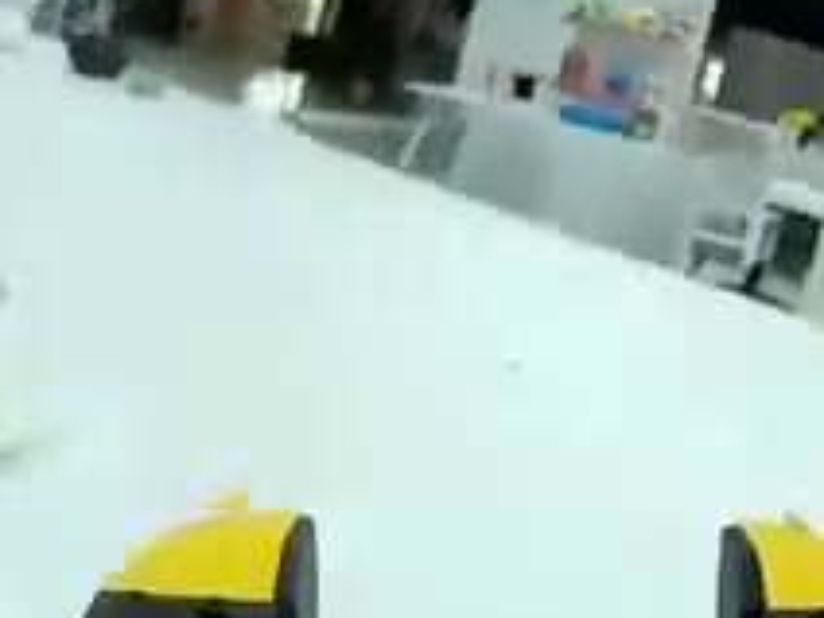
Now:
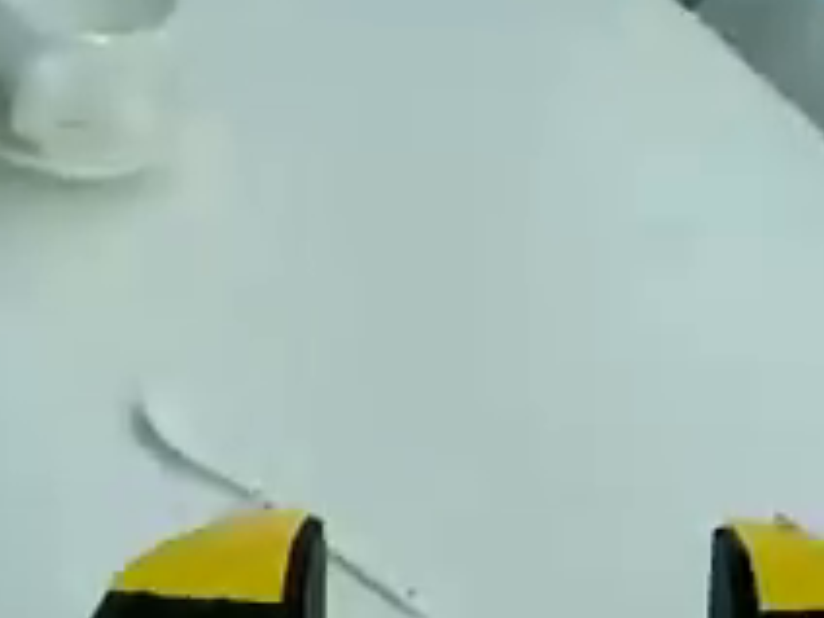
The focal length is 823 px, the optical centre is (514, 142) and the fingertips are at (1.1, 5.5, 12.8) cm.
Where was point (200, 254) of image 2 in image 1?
[103, 493]
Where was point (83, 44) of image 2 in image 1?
out of view
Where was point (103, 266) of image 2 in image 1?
[19, 524]
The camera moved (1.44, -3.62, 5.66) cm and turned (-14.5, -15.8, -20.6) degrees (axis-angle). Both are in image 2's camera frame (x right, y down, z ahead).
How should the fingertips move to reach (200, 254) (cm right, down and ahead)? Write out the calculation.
Match in image 1: (103, 493)
Lens distortion: too large to triangulate
Estimated depth ~ 34.6 cm
Right of the camera ~ -14.0 cm
Down from the camera ~ 5.0 cm
From the fingertips = (right, down, depth) - fingertips = (-14.0, 5.0, 34.6) - (1.1, 5.5, 12.8) = (-15.1, -0.5, 21.8) cm
If I closed now, would that point be between the fingertips? no
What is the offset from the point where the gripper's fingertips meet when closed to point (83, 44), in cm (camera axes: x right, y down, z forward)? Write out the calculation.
Match in image 1: out of view, so can't triangulate
Estimated depth ~ 29.7 cm
Right of the camera ~ -17.3 cm
Down from the camera ~ -3.9 cm
From the fingertips = (right, down, depth) - fingertips = (-17.3, -3.9, 29.7) - (1.1, 5.5, 12.8) = (-18.4, -9.4, 16.9) cm
If I closed now, would that point be between the fingertips? no
